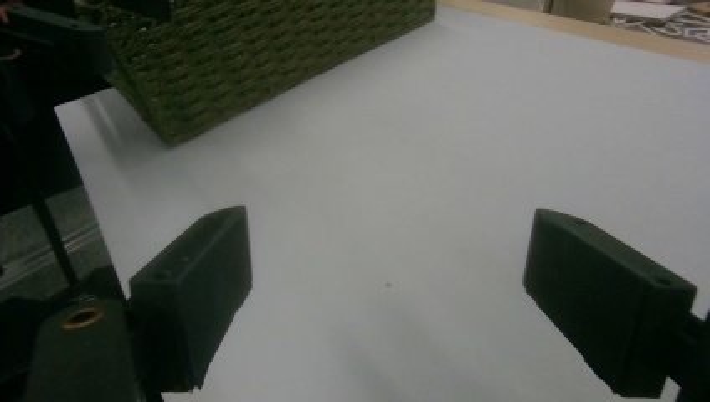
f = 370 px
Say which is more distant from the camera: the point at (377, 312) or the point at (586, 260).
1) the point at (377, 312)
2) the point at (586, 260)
1
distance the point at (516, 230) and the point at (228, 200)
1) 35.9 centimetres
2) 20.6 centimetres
2
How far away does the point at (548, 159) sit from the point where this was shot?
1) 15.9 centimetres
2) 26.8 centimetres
2
